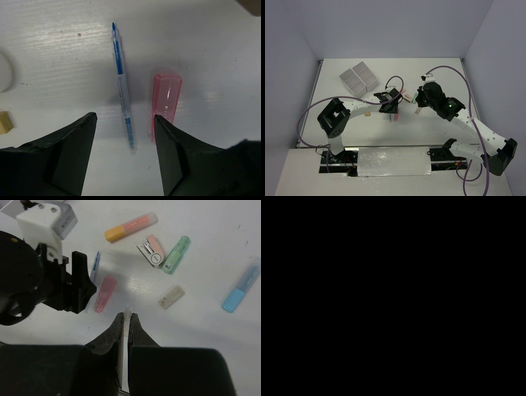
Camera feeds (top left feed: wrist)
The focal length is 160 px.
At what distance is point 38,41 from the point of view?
5.86 inches

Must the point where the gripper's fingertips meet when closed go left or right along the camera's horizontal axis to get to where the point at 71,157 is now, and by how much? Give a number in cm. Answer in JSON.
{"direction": "left", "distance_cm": 2.8}

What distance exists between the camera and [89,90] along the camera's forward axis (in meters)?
0.17

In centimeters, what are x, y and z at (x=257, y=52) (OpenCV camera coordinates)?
(13.0, -4.8, 16.2)

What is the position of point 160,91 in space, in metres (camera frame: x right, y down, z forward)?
(0.030, -0.008, 0.163)

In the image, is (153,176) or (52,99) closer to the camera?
(52,99)

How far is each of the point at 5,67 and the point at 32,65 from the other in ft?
0.08

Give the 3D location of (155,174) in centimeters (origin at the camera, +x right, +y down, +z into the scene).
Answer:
(3.4, 10.3, 21.7)

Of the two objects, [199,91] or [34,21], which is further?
[199,91]

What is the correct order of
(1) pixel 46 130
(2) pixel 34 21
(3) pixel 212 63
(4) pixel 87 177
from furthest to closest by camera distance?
(4) pixel 87 177, (1) pixel 46 130, (3) pixel 212 63, (2) pixel 34 21

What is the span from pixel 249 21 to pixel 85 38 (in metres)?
0.15

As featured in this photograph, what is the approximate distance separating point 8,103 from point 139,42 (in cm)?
15.2

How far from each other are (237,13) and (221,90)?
76 millimetres

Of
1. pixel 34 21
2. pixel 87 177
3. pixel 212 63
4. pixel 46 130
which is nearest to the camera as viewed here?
pixel 34 21

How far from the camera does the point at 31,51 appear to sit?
152mm

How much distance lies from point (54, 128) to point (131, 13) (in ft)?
0.48

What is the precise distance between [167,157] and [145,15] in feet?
0.40

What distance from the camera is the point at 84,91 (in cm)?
16.9

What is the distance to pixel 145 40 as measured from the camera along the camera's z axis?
0.15m

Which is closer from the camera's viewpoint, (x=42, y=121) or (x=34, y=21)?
(x=34, y=21)

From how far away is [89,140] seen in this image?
12.8 centimetres

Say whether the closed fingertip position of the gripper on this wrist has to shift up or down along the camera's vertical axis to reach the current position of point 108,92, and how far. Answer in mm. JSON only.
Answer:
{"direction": "up", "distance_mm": 24}

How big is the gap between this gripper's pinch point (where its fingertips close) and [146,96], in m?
0.04

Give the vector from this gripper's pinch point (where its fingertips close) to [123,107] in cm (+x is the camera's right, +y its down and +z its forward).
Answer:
(-0.1, -0.8, 2.4)

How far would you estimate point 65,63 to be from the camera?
6.19 inches

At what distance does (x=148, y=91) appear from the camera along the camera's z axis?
17.2cm

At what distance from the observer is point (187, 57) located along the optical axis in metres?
0.16
